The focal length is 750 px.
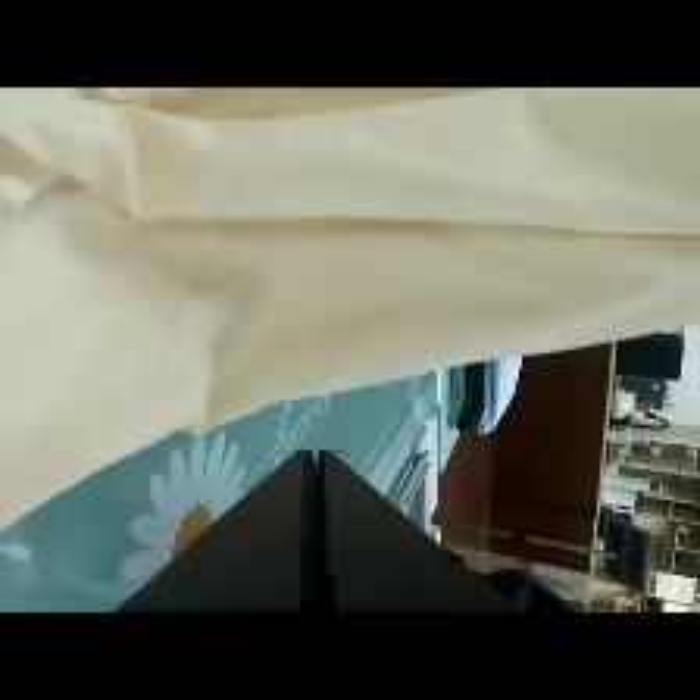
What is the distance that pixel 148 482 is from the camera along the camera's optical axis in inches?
13.99

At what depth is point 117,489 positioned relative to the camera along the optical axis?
33.3 centimetres

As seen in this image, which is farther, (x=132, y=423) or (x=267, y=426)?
(x=267, y=426)

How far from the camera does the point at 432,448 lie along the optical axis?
2.851ft

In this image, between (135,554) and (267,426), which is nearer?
(135,554)

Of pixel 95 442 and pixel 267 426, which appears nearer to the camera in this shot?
pixel 95 442

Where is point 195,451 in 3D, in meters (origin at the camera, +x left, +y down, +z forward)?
(0.068, 0.047, 0.391)

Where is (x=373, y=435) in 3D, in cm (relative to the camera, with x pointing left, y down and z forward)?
(-4.2, 6.6, 66.5)

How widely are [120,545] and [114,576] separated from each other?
0.014 metres

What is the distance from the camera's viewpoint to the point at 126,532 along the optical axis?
13.53 inches

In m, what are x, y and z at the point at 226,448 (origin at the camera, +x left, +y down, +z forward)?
(0.056, 0.049, 0.423)

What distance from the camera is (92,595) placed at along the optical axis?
1.069 feet

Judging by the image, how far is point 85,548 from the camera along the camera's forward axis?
1.045 ft

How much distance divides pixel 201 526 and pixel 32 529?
0.131 m

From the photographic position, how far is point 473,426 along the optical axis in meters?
1.010

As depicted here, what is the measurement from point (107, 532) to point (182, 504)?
6.0 centimetres

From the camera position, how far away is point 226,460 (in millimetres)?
425

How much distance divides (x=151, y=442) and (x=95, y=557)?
0.057m

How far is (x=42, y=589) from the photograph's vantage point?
29.6 centimetres

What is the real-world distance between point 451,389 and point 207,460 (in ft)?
1.834
